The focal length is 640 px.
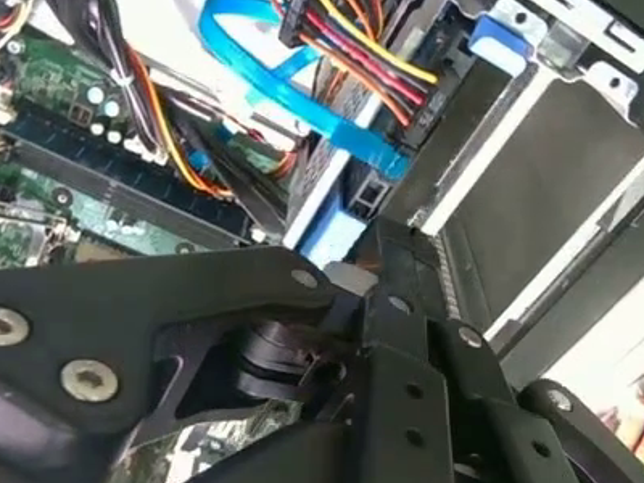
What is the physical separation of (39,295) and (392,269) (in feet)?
0.26

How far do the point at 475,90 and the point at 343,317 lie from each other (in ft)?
0.35

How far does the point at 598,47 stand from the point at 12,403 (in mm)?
183

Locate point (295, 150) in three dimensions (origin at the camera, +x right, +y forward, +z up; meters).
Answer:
(-0.012, 0.304, 0.042)

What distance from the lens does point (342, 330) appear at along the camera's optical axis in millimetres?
120

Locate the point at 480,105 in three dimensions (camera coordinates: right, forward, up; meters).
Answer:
(0.050, 0.203, 0.043)

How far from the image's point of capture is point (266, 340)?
0.363 feet

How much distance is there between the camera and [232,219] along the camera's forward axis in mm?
367

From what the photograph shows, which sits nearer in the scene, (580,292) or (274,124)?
(580,292)

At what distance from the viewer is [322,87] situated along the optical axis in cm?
29.6

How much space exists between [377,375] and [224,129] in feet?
0.78

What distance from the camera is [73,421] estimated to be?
0.07 metres

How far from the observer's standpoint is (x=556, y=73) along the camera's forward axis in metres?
0.19

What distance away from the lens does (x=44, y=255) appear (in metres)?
0.39

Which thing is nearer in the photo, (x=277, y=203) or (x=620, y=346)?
(x=277, y=203)

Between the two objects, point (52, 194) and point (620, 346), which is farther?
point (620, 346)

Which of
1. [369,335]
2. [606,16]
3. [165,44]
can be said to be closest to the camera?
[369,335]

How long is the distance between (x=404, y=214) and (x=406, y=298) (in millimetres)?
93

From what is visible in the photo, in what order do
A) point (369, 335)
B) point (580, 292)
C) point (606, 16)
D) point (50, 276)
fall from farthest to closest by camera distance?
point (580, 292), point (606, 16), point (369, 335), point (50, 276)

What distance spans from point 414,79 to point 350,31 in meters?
0.02

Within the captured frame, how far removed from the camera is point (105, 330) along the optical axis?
0.271 ft

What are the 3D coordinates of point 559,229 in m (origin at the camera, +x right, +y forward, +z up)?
(0.098, 0.258, 0.005)

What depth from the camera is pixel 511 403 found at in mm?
111
